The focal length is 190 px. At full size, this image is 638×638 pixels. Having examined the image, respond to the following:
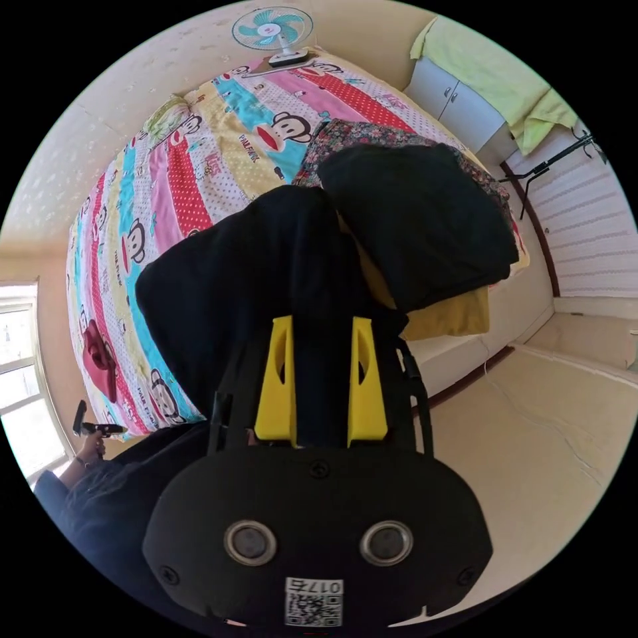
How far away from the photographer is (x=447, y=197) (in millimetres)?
147

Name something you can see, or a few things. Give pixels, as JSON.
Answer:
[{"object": "black pants", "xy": [259, 279]}, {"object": "floral cloth", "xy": [359, 133]}]

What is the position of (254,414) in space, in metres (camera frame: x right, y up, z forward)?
(-0.025, -0.035, 0.066)

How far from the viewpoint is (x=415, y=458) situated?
0.147 ft

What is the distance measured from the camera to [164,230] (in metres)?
0.384

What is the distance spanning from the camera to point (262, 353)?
90 millimetres

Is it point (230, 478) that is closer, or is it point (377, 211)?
point (230, 478)

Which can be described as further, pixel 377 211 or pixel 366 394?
pixel 377 211

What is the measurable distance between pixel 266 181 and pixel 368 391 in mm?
471

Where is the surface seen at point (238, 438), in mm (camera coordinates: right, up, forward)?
(-29, -41, 57)

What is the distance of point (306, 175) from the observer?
1.078 ft

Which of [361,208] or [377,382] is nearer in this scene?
[377,382]

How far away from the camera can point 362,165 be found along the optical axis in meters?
0.171

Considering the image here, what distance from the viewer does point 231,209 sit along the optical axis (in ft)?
1.177

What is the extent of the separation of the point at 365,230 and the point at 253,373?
174 millimetres

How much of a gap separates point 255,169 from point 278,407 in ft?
1.680

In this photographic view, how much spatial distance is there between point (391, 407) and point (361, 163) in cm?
25.1

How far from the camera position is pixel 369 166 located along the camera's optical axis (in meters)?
0.168
